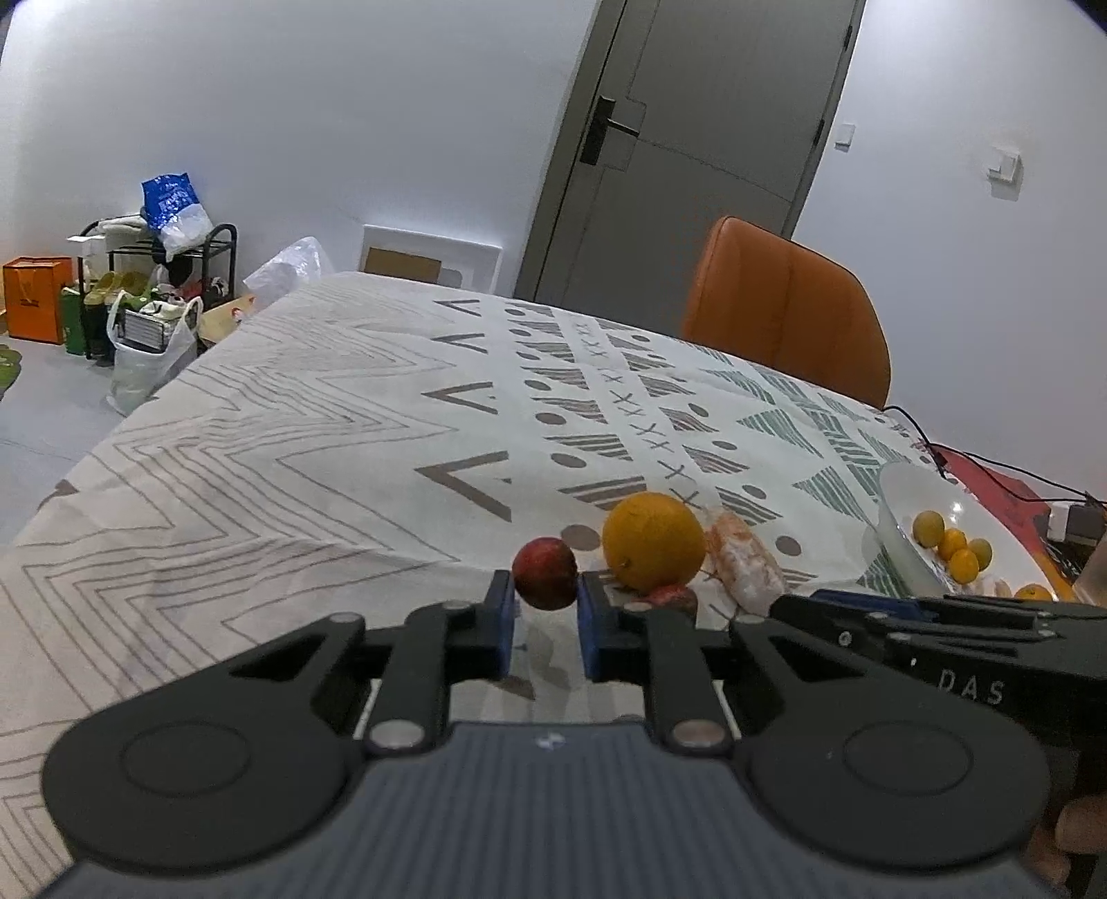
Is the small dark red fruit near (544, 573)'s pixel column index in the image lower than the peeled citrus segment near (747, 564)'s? Yes.
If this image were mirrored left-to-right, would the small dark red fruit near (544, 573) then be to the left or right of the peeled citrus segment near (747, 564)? Right.
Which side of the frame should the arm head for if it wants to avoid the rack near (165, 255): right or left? Right.
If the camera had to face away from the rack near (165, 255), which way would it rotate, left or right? Right.
